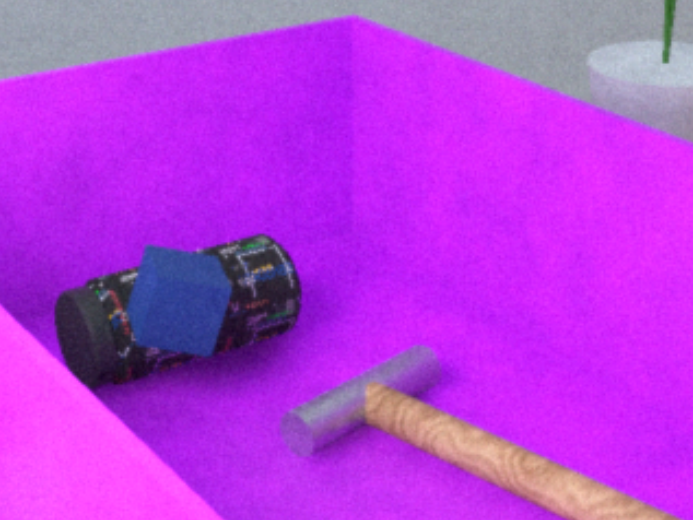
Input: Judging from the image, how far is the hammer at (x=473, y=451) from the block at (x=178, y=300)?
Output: Roughly 0.185 meters
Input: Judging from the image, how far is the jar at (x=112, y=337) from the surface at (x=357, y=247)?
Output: Roughly 0.272 meters
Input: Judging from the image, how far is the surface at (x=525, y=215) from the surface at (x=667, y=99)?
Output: Roughly 0.225 meters
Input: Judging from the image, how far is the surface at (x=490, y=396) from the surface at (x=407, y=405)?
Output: Roughly 0.078 meters
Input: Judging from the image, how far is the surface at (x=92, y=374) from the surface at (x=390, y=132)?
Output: Roughly 0.296 meters
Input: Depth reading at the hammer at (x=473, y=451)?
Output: Roughly 0.811 meters
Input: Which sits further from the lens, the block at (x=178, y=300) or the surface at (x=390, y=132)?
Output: The surface at (x=390, y=132)
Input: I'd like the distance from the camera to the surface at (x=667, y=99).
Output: Roughly 1.115 meters
